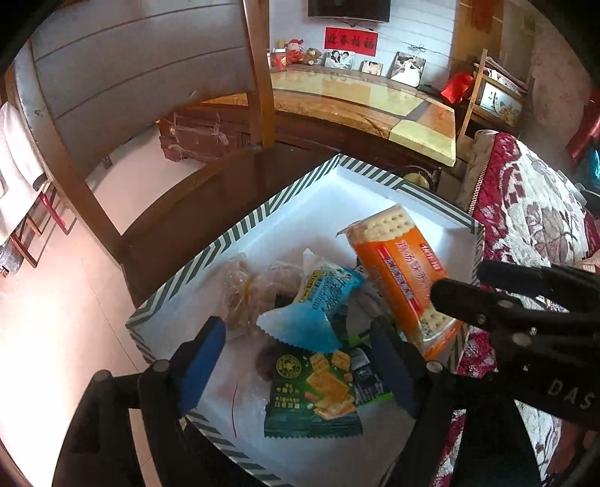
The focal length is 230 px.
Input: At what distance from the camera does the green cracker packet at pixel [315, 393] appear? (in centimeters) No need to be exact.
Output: approximately 11 cm
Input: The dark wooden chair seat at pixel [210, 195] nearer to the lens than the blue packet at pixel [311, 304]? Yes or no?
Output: no
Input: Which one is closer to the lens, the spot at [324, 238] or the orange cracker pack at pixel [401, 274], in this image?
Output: the orange cracker pack at pixel [401, 274]
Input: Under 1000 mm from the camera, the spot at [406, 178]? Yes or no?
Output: yes
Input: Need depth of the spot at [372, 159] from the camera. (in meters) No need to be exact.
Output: approximately 0.54 m
